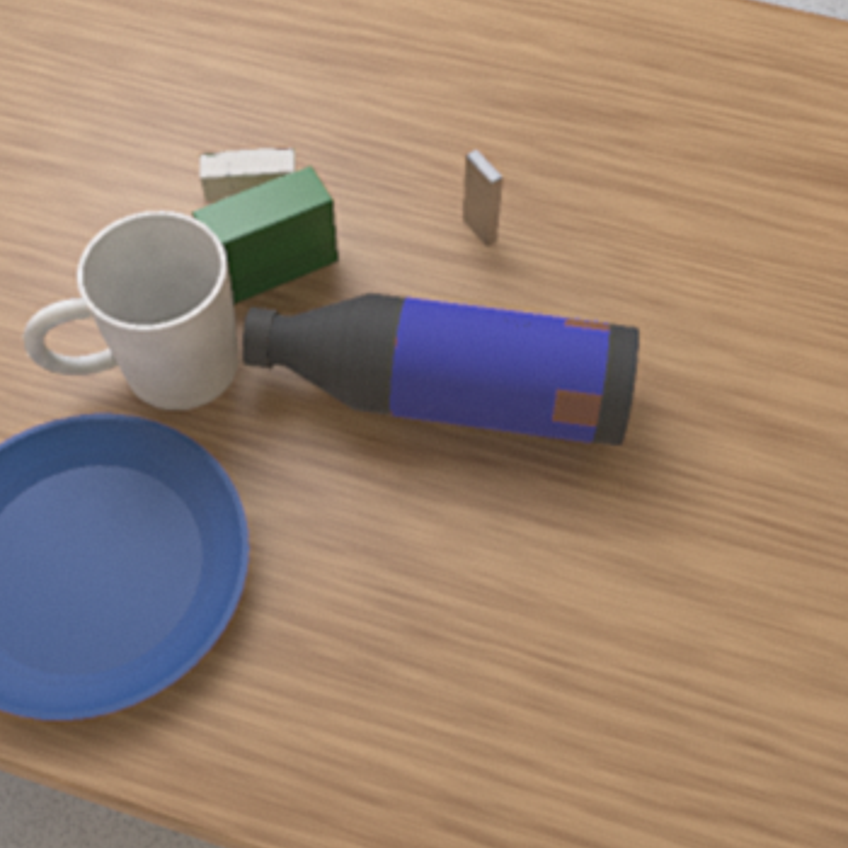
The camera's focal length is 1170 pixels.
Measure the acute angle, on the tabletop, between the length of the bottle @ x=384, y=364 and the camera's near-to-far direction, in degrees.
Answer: 82
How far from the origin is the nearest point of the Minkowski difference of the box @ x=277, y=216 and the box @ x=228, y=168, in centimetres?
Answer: 3
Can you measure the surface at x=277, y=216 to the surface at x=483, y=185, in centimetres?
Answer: 11
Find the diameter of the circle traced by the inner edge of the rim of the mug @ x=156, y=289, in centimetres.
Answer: 7
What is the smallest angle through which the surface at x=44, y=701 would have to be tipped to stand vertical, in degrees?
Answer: 62
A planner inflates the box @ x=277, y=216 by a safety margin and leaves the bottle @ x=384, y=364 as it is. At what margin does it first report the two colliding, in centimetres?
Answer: 3
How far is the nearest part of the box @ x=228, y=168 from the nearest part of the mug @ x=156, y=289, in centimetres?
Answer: 8
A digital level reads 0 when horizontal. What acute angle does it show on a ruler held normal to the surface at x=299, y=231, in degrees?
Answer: 0
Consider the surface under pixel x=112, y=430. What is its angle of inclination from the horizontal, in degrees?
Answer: 28
